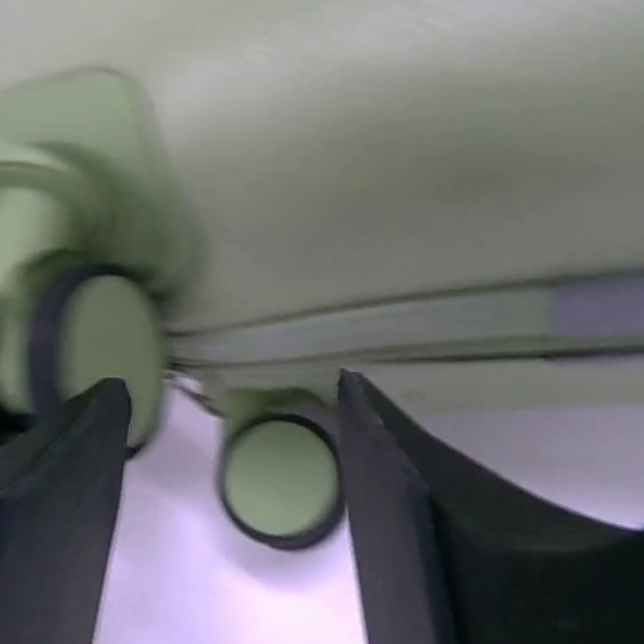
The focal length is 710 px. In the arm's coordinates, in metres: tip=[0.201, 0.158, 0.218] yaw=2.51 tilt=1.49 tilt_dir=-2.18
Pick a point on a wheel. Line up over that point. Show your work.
Wheel: pixel (97, 330)
Spot straight below the gripper: (415, 590)
Offset right in the image ≈ -0.044 m
Offset up in the image ≈ 0.031 m
Image right, in the arm's axes = (cos(yaw), sin(yaw)) = (cos(2.51), sin(2.51)) = (-0.807, 0.590)
Image up, in the arm's axes = (-sin(yaw), cos(yaw)) = (-0.590, -0.807)
Move = offset right × image right + offset up × image up = -0.044 × (-0.807, 0.590) + 0.031 × (-0.590, -0.807) = (0.017, -0.051) m
Target = tip + move = (0.201, 0.158) + (0.017, -0.051) = (0.218, 0.107) m
Length of the move = √(0.017² + (-0.051)²) = 0.054 m
Lined up to begin with (within 0.02 m)? 0.054 ≥ 0.02, so no
